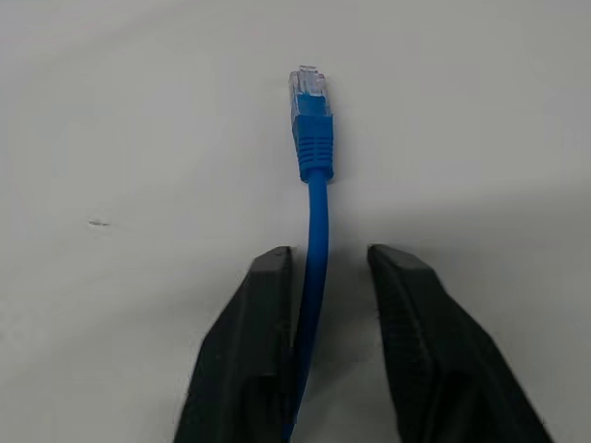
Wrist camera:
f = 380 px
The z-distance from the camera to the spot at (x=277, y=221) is 11 cm.
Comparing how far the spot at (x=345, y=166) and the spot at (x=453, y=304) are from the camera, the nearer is the spot at (x=453, y=304).
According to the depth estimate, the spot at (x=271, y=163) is 12 cm from the camera.
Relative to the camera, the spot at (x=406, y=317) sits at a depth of 7 cm.
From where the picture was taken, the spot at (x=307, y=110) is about 11 cm away.
